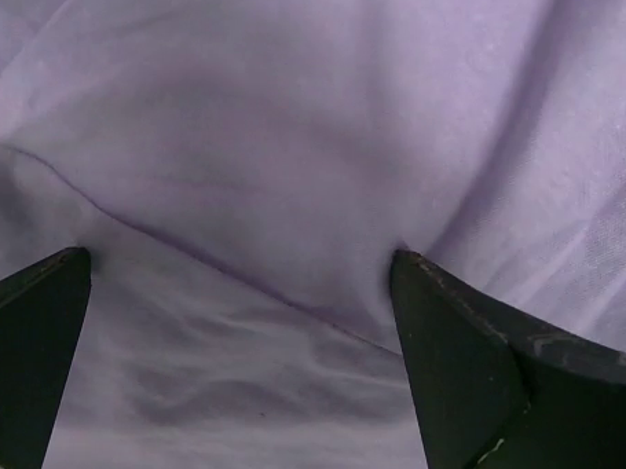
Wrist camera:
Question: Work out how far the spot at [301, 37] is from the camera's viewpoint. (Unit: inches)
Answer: 4.9 in

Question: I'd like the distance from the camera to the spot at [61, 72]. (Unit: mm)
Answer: 122 mm

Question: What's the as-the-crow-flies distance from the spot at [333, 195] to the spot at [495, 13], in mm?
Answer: 57 mm

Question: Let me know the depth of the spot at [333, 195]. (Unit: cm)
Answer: 14.1 cm

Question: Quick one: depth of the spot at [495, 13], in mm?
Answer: 124 mm

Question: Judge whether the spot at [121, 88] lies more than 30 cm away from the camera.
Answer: No

